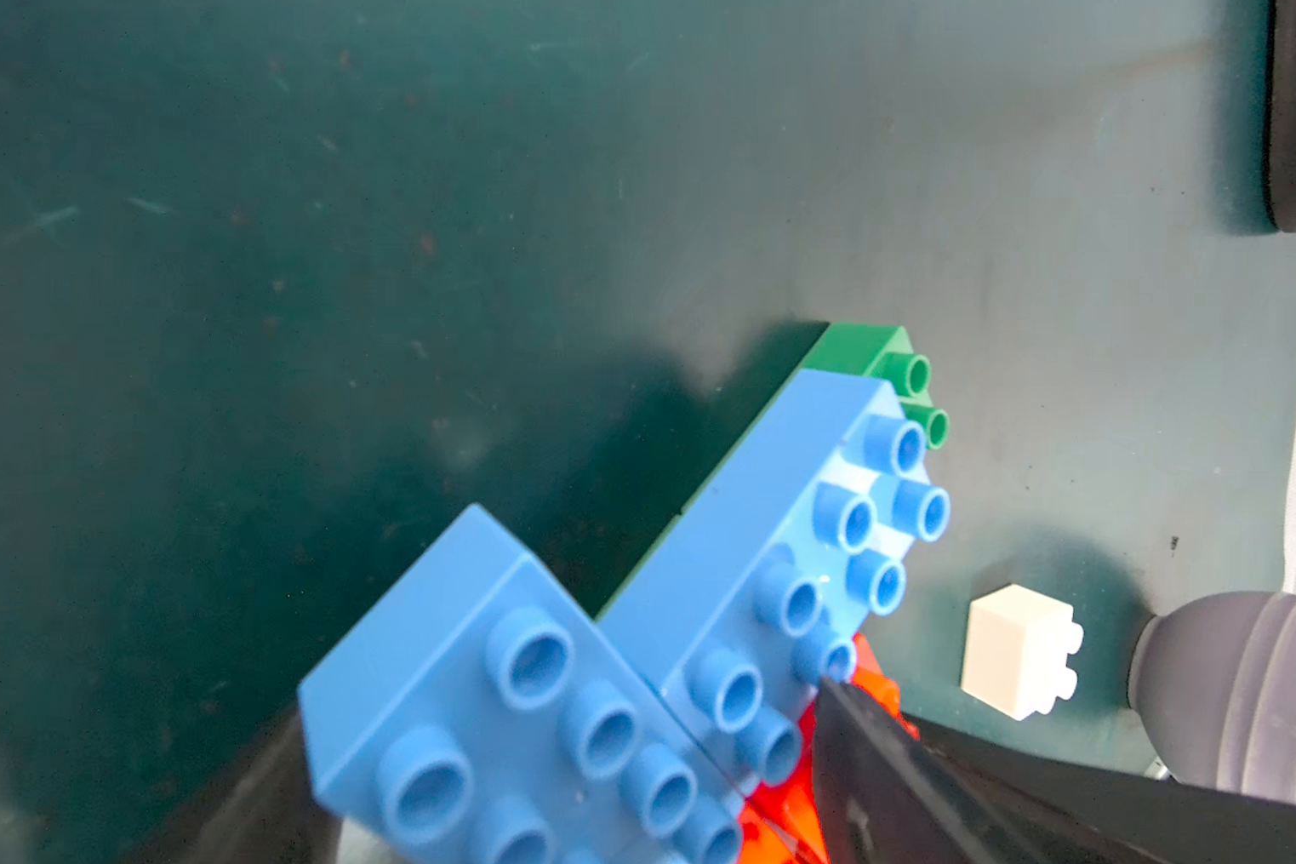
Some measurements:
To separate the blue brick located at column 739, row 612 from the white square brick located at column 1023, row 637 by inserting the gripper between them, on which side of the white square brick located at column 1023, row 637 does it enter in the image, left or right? left
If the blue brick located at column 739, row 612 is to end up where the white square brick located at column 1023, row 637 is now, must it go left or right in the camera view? right
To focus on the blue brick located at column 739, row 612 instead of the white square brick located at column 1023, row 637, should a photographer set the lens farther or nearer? nearer
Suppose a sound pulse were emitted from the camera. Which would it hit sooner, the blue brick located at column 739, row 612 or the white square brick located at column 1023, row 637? the blue brick
